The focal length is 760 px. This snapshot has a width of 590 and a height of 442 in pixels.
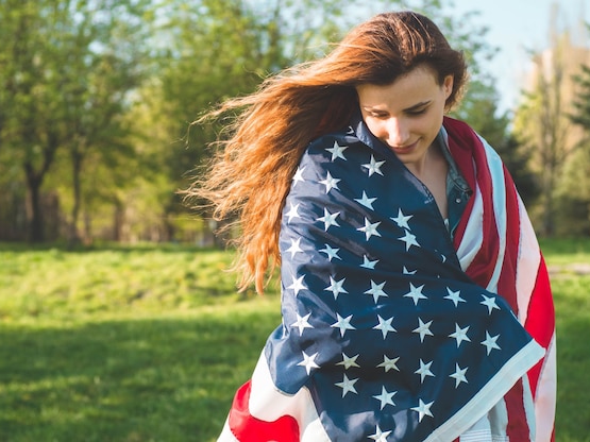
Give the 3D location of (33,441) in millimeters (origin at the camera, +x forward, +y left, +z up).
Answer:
(5312, 1827, -1541)

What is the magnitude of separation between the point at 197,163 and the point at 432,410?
3177cm

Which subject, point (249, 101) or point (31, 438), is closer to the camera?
point (249, 101)

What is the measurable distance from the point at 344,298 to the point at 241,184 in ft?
2.49

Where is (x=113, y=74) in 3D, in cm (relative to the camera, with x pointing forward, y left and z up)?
(2700, 646, 520)

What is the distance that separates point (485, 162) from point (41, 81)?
24521 millimetres

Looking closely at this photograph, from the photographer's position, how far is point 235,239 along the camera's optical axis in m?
3.29

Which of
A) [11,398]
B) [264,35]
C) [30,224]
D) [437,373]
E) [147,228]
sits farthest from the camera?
[147,228]

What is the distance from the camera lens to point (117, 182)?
105 ft

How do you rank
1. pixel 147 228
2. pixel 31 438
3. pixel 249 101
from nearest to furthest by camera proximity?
pixel 249 101, pixel 31 438, pixel 147 228

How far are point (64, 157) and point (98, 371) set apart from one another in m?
24.5

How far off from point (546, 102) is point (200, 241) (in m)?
26.4

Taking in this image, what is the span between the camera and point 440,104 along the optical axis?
270cm

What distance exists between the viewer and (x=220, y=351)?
8405mm

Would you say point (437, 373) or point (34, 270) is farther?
point (34, 270)

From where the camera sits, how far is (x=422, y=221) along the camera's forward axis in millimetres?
2564

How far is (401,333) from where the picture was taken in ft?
8.00

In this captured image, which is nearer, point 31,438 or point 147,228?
point 31,438

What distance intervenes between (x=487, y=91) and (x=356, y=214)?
79.8ft

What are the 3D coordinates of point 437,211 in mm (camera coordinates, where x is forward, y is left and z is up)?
(2590, -489, 31)

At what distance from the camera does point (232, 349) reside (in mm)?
8489

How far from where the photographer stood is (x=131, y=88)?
28431 millimetres

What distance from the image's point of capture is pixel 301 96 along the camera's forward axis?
2.93m
